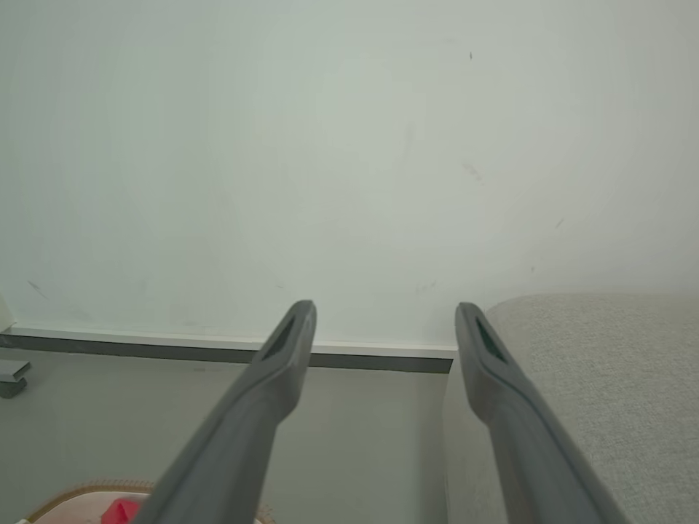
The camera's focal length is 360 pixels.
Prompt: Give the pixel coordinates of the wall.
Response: (362, 145)

